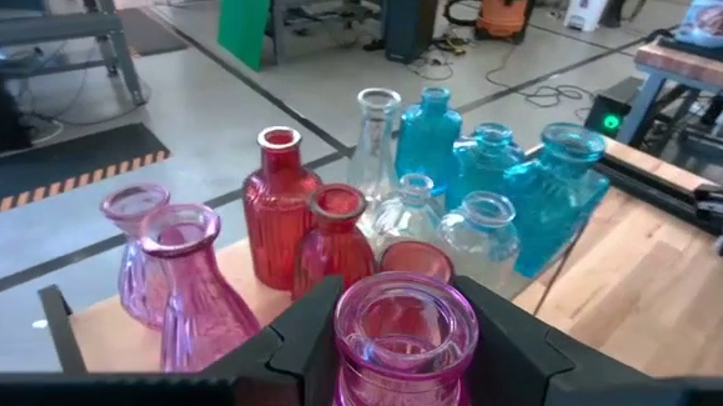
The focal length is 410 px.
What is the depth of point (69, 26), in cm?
235.1
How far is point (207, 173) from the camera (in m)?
2.17
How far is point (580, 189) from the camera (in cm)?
30.4
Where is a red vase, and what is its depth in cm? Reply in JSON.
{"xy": [279, 188], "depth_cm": 28.0}
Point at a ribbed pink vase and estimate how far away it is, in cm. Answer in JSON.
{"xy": [406, 321], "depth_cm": 9.3}
